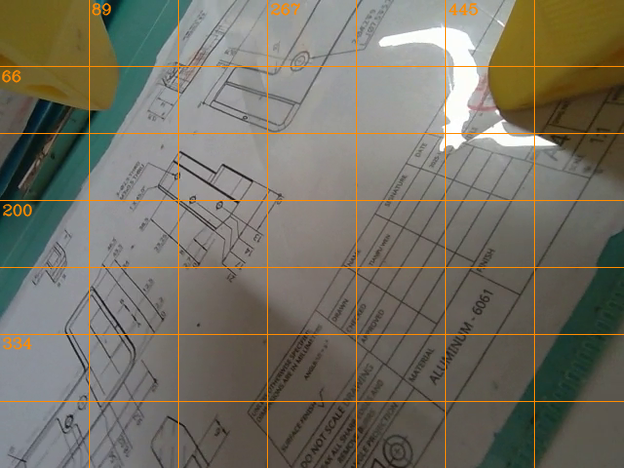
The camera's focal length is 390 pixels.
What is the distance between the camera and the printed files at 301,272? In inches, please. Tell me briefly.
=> Approximately 4.2 inches.
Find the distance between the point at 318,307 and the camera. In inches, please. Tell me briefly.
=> 3.9 inches or so.
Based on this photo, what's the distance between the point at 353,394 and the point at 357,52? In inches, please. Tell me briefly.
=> Best guess: 4.0 inches.
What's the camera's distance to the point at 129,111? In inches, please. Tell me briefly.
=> Looks like 7.7 inches.
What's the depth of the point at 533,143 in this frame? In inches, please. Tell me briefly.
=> 3.3 inches, roughly.
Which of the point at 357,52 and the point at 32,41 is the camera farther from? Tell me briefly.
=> That would be the point at 357,52.
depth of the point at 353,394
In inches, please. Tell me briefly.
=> I'd estimate 3.4 inches.
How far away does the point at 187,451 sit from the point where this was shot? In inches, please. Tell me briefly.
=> The point at 187,451 sits about 4.1 inches away.
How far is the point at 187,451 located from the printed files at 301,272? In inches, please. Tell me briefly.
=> Around 2.3 inches.
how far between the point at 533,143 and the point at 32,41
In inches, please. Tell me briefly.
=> That's roughly 3.9 inches.
